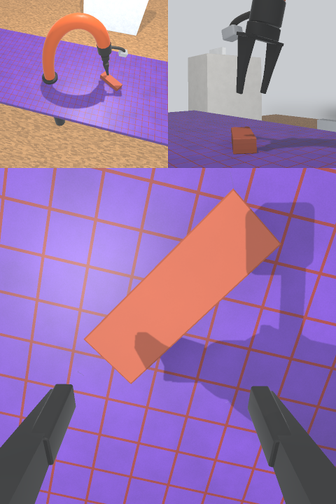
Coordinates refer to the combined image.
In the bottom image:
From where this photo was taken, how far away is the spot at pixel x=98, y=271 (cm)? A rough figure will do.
around 22 centimetres
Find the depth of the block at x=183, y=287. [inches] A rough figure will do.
around 8 inches
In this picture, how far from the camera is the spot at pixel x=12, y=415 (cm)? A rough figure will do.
around 25 centimetres
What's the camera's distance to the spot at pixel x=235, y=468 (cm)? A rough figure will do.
around 26 centimetres
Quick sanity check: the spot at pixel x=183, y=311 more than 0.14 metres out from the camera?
yes
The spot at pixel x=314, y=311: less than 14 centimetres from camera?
no
